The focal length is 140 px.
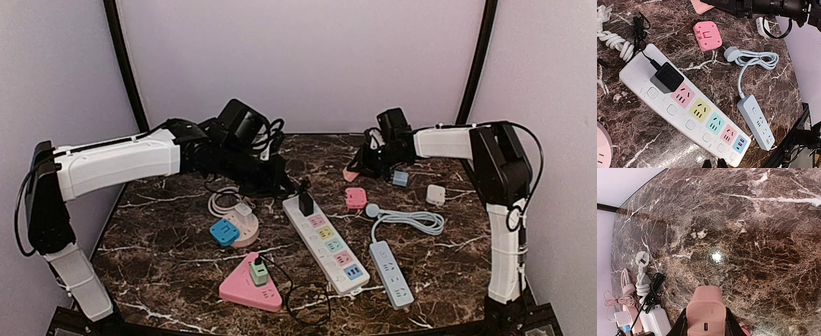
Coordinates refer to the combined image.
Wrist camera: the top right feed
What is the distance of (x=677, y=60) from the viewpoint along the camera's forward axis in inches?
10.80

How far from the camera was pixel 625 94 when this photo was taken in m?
0.215

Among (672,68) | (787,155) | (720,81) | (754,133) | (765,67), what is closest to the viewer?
(672,68)

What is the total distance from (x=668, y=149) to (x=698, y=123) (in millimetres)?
76

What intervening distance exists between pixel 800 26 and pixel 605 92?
0.371 m

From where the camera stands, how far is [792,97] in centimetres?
50.3

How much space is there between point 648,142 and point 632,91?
0.095m

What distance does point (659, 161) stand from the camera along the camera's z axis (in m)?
0.227

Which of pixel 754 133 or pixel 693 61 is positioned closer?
pixel 693 61

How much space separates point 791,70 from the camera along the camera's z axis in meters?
0.524

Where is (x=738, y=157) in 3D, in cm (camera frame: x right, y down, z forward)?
(6.4, 16.2, 28.4)

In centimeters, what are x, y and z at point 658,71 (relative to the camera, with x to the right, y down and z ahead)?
(-6.4, -1.7, 17.5)

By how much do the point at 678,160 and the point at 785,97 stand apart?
41.9cm

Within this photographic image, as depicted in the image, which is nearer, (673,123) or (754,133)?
(673,123)

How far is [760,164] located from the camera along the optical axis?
1.191 ft

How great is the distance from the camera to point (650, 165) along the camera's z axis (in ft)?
0.712

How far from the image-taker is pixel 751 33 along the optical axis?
0.408m

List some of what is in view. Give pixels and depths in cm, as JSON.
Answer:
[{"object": "black plug", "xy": [666, 76], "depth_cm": 18.0}, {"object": "pink adapter", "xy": [706, 35], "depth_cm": 29.9}]
